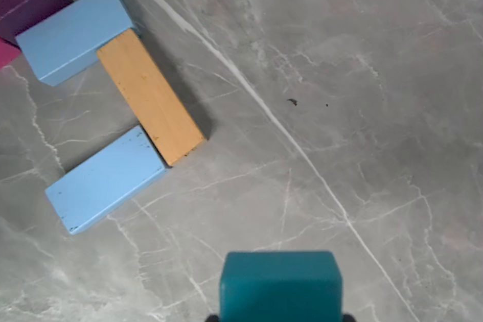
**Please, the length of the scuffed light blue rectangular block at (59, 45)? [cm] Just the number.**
6.2

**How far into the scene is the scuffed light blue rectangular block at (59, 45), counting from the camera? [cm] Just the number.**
19.9

